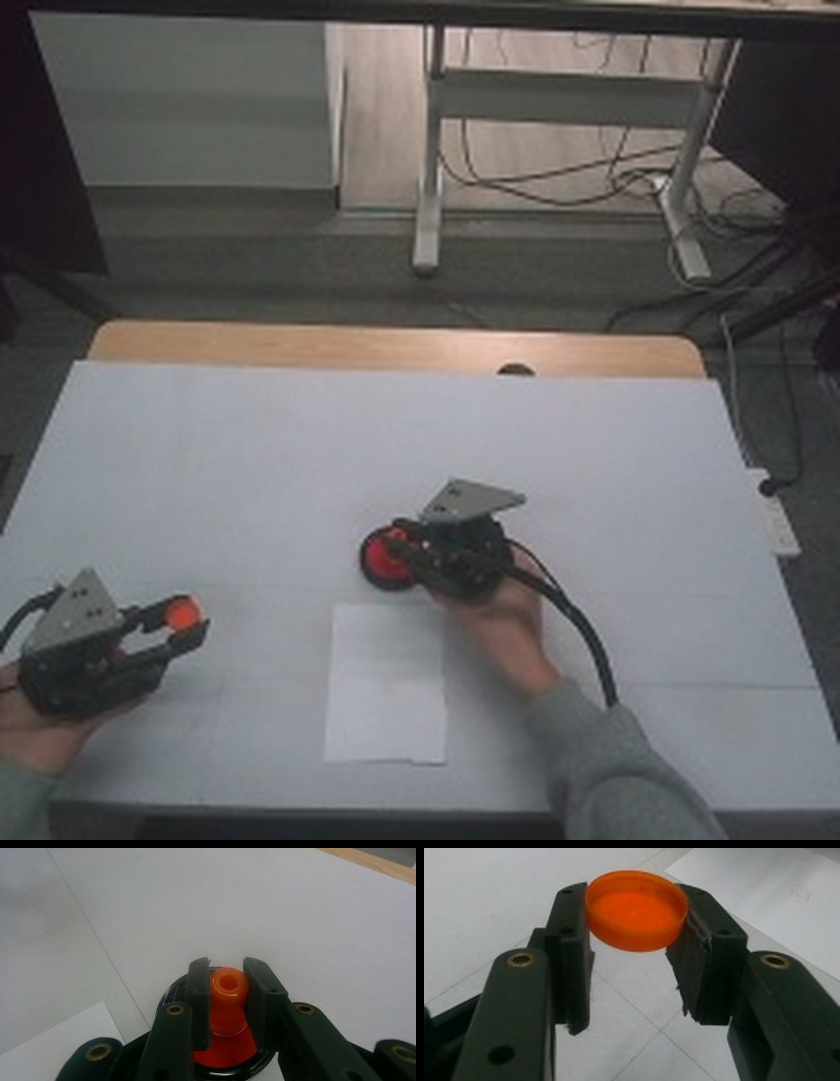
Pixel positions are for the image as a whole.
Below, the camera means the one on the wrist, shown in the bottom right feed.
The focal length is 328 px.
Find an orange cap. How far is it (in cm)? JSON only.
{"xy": [637, 910], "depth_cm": 10.7}
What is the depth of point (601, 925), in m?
0.098
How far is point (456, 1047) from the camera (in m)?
0.068
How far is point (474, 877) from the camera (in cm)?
22.4
